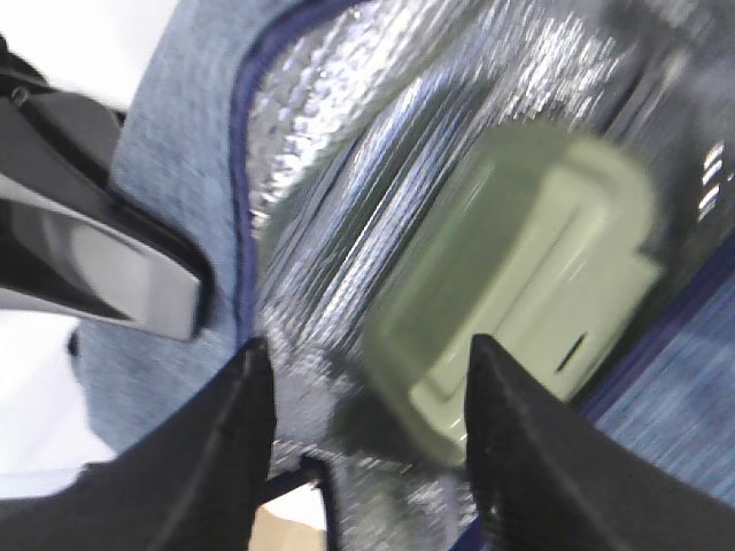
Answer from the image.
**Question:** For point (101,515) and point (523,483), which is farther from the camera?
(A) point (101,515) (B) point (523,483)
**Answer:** B

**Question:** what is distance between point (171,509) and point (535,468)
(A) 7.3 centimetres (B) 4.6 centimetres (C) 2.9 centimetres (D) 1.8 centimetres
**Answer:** B

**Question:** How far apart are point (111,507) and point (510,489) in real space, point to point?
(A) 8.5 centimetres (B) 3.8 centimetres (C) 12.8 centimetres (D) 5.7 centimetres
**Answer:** D

